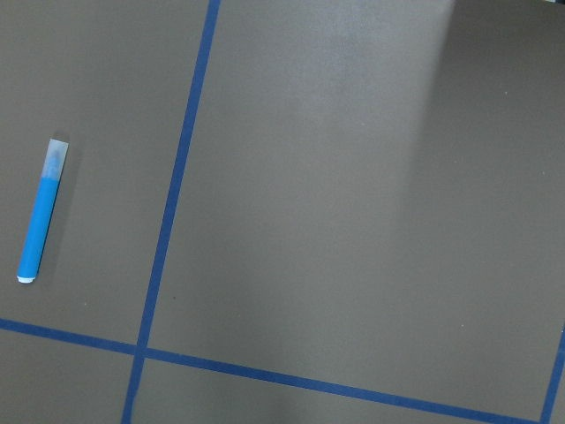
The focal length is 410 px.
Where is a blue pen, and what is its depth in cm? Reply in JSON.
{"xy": [49, 180], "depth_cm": 36.5}
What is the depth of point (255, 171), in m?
0.381
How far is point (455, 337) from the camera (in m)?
0.392
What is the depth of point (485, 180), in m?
0.386
